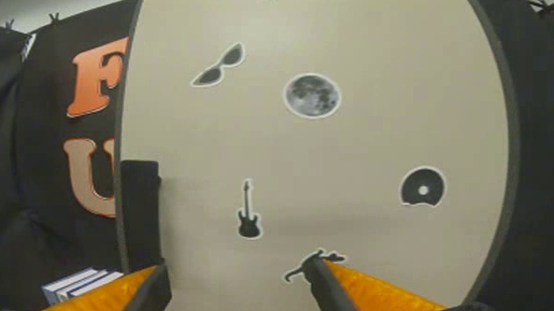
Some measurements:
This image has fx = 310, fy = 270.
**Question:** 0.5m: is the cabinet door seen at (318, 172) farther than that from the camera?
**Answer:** No.

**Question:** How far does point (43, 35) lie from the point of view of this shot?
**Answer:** 88.5cm.

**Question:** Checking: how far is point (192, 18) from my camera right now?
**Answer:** 23.7cm.

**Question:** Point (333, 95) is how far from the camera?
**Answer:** 22.6cm.

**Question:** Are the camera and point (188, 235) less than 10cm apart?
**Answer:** No.

